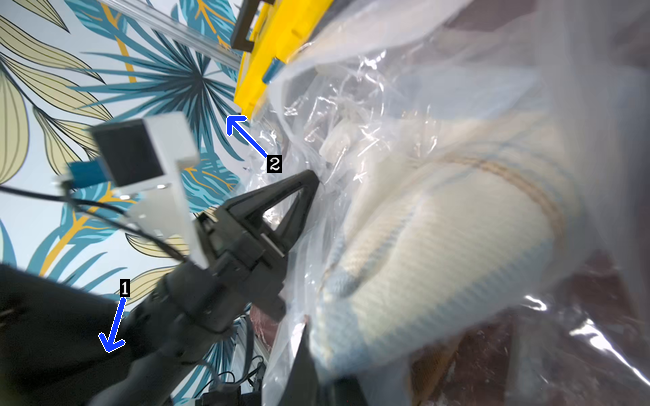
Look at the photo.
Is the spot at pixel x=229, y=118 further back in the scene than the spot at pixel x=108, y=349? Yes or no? Yes
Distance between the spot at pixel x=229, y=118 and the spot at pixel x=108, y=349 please 69.3 centimetres
